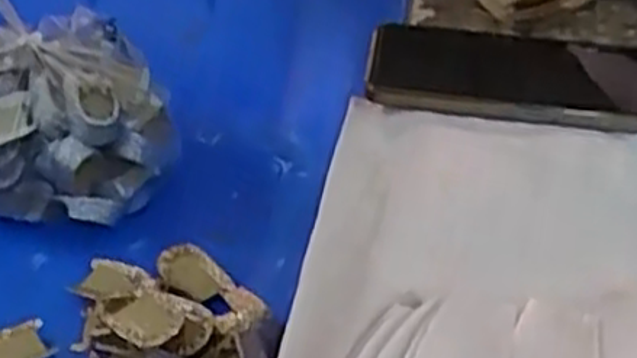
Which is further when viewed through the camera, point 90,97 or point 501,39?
point 90,97

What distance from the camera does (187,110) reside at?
3.110 ft

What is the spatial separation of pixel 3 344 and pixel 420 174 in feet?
1.25

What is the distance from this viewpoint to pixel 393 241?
1.392 ft

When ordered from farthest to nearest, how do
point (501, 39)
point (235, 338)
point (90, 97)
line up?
point (90, 97) → point (235, 338) → point (501, 39)

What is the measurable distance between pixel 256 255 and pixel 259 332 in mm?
131

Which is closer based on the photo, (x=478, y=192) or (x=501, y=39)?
(x=478, y=192)

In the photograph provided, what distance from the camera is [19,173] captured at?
0.78 metres

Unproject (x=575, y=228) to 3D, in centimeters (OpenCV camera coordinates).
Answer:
(11.8, 2.3, 44.9)

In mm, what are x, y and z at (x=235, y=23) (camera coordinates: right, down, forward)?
(-78, -147, 901)

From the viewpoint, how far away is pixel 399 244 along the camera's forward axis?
0.42 meters

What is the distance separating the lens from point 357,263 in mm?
411

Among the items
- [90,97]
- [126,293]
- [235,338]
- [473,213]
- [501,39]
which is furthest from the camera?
[90,97]

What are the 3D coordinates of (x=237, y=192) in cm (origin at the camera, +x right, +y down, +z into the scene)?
(-7.4, 1.2, 87.3)

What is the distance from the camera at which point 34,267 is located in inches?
31.12

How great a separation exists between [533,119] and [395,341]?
19.0 centimetres

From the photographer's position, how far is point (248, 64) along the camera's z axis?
0.90 metres

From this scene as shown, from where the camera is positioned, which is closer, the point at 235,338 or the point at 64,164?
the point at 235,338

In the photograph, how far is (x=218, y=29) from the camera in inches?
36.14

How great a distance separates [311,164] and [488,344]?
519 mm

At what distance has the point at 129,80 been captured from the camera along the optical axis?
31.84 inches

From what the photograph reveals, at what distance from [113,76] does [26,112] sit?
0.271ft

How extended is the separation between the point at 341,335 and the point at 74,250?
18.39 inches
